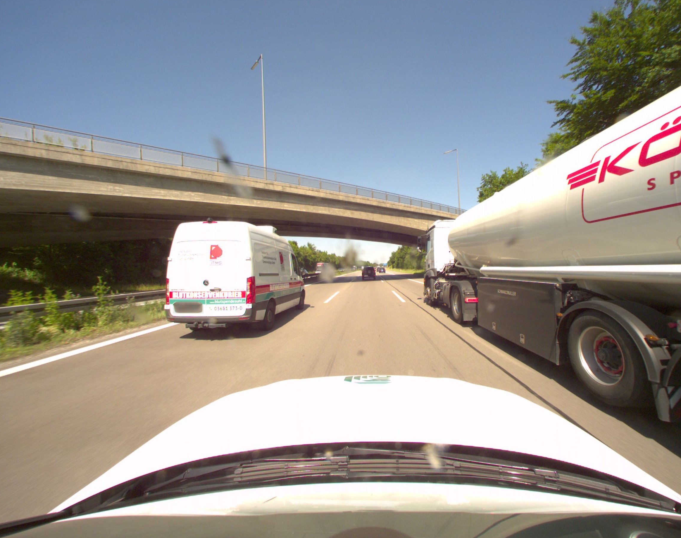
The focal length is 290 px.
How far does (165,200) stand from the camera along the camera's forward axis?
62.7 feet

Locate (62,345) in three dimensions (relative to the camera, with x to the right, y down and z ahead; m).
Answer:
(-5.65, 1.55, 6.46)

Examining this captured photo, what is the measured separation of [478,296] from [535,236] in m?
2.22

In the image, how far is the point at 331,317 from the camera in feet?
29.5

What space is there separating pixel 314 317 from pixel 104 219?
81.7 ft

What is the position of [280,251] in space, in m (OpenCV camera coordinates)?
(-1.74, -0.50, 8.75)

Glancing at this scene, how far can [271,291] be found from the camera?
7514 millimetres

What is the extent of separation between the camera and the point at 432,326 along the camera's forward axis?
7.06 meters

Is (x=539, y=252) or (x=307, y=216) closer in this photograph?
(x=539, y=252)

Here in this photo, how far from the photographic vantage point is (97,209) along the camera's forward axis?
20.0m

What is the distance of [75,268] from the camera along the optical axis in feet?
106

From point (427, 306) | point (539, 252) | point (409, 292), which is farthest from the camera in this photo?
point (409, 292)

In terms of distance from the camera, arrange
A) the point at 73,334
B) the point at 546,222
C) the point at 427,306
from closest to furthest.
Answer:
the point at 546,222 < the point at 73,334 < the point at 427,306

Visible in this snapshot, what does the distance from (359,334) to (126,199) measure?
61.2ft

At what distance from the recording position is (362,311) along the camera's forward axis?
9.94 metres

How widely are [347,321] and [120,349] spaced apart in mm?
4944

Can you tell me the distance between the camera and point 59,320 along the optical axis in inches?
297

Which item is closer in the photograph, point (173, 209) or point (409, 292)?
point (409, 292)

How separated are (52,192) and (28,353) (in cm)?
1482

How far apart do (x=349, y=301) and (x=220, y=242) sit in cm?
858

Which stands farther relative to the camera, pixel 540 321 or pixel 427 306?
pixel 427 306

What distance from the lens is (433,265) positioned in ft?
35.4

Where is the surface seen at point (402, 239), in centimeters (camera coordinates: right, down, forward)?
(1048, -473, 4720)
